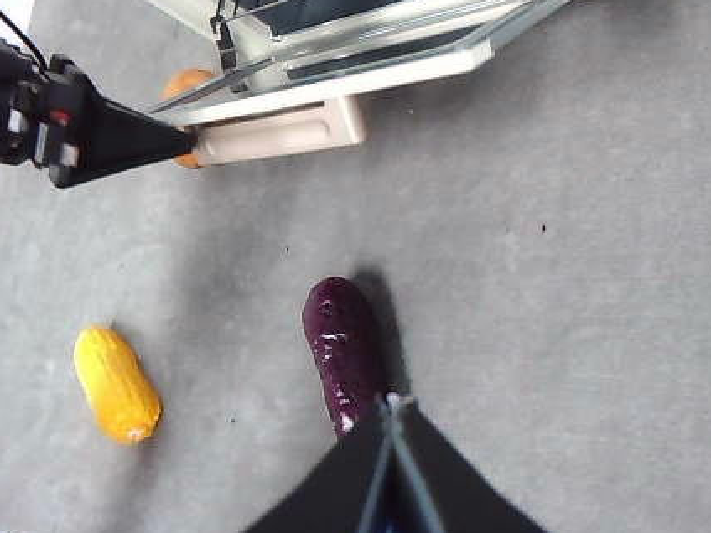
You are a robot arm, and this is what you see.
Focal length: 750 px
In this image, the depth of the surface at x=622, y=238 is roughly 41.5 cm.
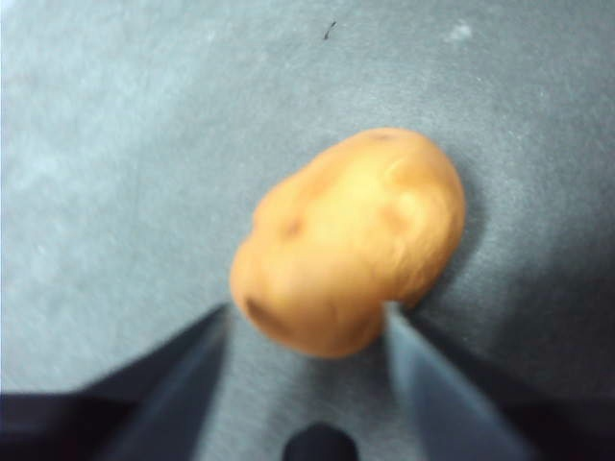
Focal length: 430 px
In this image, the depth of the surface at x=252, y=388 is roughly 16.5 cm.
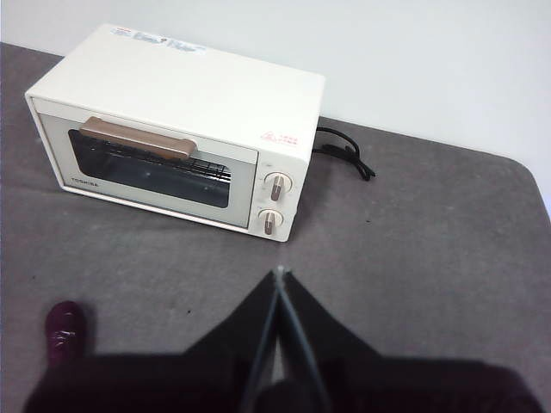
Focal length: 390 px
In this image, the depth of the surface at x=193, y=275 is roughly 57.7 cm.
